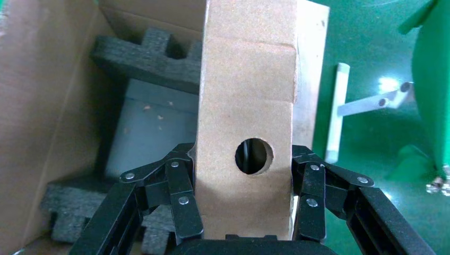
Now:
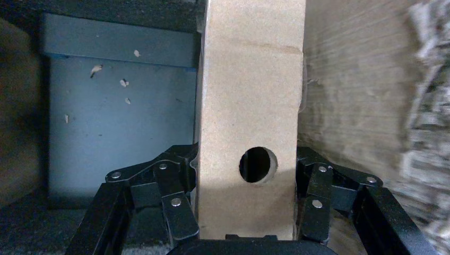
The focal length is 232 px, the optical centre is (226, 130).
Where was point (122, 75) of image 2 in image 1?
[160, 113]
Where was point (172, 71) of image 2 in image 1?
[187, 115]
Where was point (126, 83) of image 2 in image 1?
[161, 117]
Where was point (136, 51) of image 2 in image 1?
[170, 101]
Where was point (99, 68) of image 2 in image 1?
[148, 107]
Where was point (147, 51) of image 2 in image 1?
[176, 102]
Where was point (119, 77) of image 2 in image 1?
[158, 114]
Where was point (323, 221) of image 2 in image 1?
on the gripper
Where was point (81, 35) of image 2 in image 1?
[144, 90]
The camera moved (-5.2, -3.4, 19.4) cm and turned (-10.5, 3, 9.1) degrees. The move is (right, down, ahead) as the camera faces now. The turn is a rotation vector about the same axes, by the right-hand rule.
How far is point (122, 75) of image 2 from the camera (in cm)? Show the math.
Same point in image 1: (160, 113)
Lens distortion: small
Corrected for the turn = (160, 113) rotated by (10.5, -3, -9.1) degrees = (139, 81)
Shift in x = 139 − 122 = 17 px
Pixels from centre = 139 − 226 = -87 px
Depth = (focal length × move right − pixels from centre × move ahead) / shift = (232 × (-5.2) − (-87) × 19.4) / 17 = (-1206.4 − (-1687.8)) / 17 = 481.4 / 17 = 28.3 cm
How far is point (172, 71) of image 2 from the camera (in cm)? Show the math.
Same point in image 1: (187, 115)
Lens distortion: small
Corrected for the turn = (187, 115) rotated by (10.5, -3, -9.1) degrees = (168, 79)
Shift in y = 79 − 71 = 8 px, too small to triangulate
Estimated depth ≈ 28.9 cm
